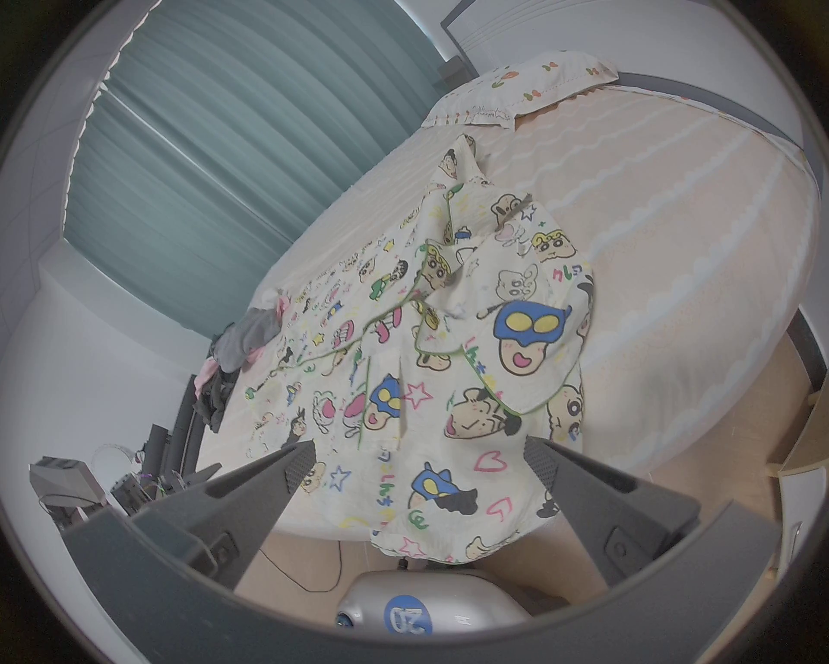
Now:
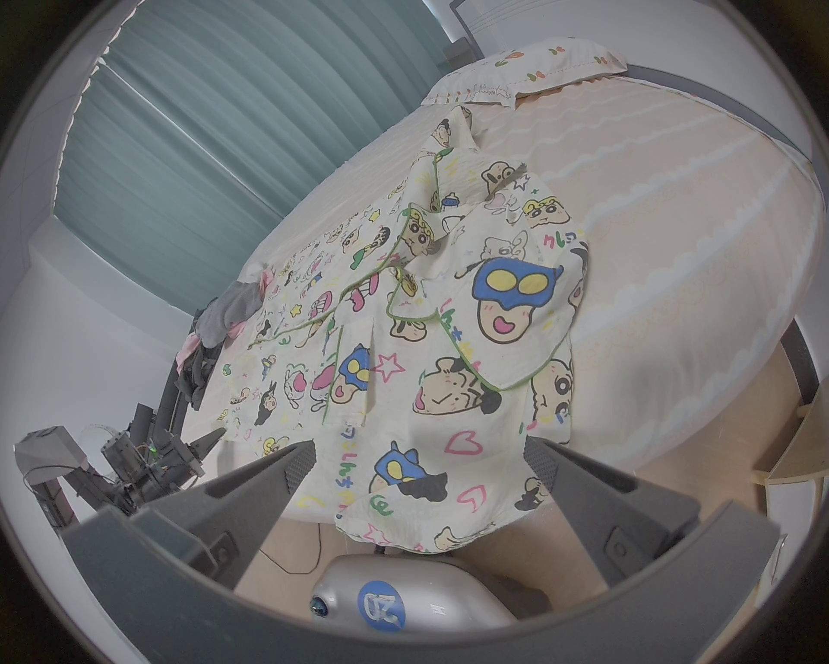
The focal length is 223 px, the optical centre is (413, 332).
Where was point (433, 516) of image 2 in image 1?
[465, 528]
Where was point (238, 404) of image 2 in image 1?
[262, 429]
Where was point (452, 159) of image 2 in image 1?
[463, 195]
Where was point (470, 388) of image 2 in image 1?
[495, 414]
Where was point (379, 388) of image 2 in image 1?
[410, 415]
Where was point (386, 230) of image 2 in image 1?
[404, 263]
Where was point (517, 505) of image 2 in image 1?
[538, 513]
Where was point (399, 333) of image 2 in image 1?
[425, 364]
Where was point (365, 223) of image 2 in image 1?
[381, 253]
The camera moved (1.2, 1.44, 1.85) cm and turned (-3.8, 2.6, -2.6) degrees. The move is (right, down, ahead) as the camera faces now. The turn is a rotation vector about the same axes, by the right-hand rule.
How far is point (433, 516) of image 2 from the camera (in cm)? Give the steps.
In image 1: (465, 528)
Lens distortion: too large to triangulate
Depth ≈ 12.0 cm
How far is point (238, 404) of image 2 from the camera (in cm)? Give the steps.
In image 1: (262, 429)
Lens distortion: too large to triangulate
Depth ≈ 32.1 cm
